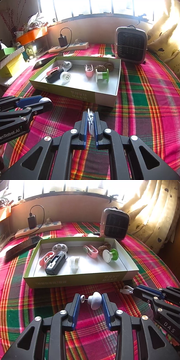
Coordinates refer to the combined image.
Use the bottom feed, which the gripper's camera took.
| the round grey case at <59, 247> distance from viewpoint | 21 cm |
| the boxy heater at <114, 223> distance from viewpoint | 28 cm |
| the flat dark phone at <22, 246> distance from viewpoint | 22 cm |
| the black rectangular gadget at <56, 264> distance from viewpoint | 17 cm |
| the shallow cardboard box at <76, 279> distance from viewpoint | 15 cm |
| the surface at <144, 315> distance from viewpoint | 6 cm |
